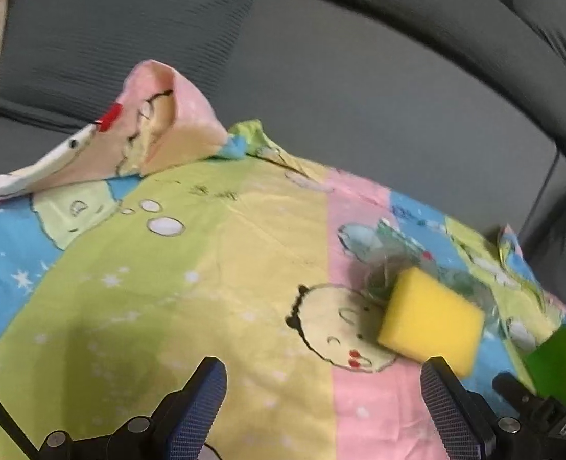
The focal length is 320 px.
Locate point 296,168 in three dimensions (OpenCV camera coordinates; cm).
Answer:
(2.0, -10.3, 52.4)

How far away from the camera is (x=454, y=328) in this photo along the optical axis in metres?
0.213

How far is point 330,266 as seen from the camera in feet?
1.037

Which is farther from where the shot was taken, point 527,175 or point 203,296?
point 527,175

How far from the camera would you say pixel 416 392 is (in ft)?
0.683

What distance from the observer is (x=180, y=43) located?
35.6 centimetres

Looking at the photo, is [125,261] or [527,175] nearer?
[125,261]

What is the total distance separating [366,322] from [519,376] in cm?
20.7

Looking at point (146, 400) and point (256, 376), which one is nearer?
point (146, 400)

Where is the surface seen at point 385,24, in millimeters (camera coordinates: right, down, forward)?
(172, -393, 478)

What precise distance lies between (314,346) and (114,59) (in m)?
0.431

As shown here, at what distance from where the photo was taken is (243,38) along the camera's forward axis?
49.8 centimetres

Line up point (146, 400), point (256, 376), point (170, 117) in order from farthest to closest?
point (170, 117) > point (256, 376) > point (146, 400)

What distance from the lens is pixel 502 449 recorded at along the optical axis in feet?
0.159

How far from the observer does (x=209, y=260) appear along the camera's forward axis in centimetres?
26.7

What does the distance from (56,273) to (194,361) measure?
0.458 feet

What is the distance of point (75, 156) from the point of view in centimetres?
23.8

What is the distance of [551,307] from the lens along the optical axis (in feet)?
1.461

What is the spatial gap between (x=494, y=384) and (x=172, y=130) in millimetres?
390

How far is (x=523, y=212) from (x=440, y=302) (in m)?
0.556

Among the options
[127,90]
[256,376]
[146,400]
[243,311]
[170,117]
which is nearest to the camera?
[146,400]

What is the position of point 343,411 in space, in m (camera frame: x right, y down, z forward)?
(0.038, 0.120, 0.182)

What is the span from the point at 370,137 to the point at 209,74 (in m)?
0.304
